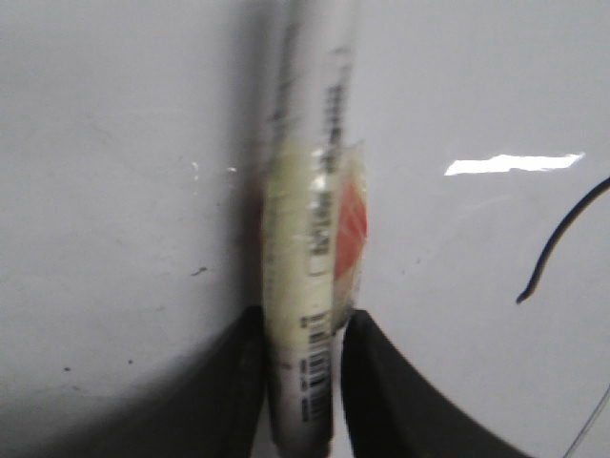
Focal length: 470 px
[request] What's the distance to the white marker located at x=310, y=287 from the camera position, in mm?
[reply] 91 mm
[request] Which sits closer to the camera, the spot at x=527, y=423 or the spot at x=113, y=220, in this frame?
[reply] the spot at x=113, y=220
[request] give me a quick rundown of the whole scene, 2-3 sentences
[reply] A blurry white marker-like stick with dark printing stands upright in the middle, with dark gripper tips at the bottom of the view. Something red and cream shows behind it against a pale grey surface with small dark specks. There's a bright white glare streak and a thin black curved thing on the right.
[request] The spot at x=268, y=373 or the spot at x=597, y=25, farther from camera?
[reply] the spot at x=597, y=25
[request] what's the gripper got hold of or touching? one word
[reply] Marker
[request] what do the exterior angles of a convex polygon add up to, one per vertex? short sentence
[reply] They add up to 360 degrees.
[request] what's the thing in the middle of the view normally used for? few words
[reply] Writing or drawing
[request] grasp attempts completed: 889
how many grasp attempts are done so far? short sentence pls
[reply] 889 grasp attempts have been completed.
